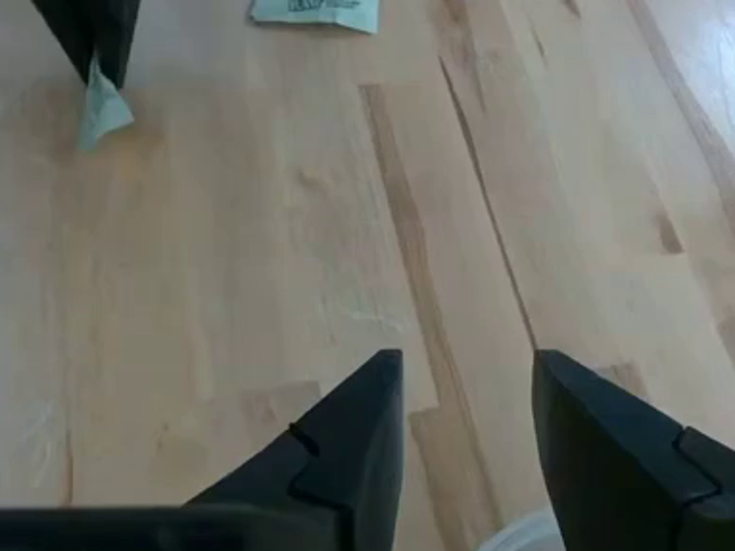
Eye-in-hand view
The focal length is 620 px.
What's the range from the camera to the spot at (551, 329)?
1: 85.2 cm
2: 25.5 cm
3: 155.7 cm
4: 46.7 cm
2
Quick sanity check: the spot at (605, 231) more than 10 cm out from the camera?
1: Yes
2: No
1
Can you see whether the spot at (331, 143) or the spot at (131, 498) is farther from the camera?
1: the spot at (131, 498)
2: the spot at (331, 143)
2
Say the depth of the spot at (93, 25).
1: 25.3 cm
2: 47.6 cm
3: 13.4 cm
1
Report the depth value at the spot at (428, 235).
1: 15.3 cm
2: 26.8 cm
2
what is distance of the spot at (651, 352) to the camera
1: 48.6 cm
2: 25.5 cm
2
